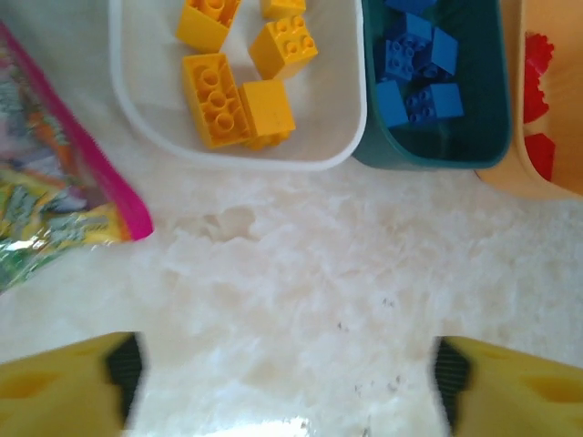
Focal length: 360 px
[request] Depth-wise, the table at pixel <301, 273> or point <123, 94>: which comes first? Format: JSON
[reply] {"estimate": "point <123, 94>"}
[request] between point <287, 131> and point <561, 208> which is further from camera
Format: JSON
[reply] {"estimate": "point <561, 208>"}
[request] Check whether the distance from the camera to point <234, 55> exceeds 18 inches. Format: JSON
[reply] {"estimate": false}
